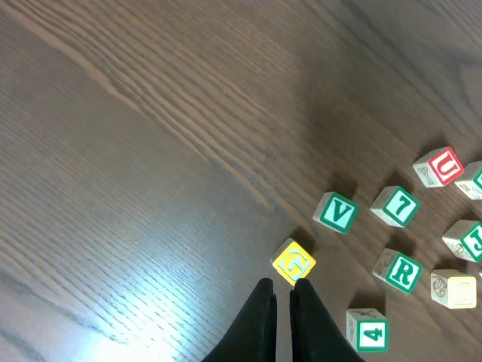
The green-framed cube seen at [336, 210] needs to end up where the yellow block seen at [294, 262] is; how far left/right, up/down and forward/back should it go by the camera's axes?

Left 39 mm; down 47 mm; back 7 mm

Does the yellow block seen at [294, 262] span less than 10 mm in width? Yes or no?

No

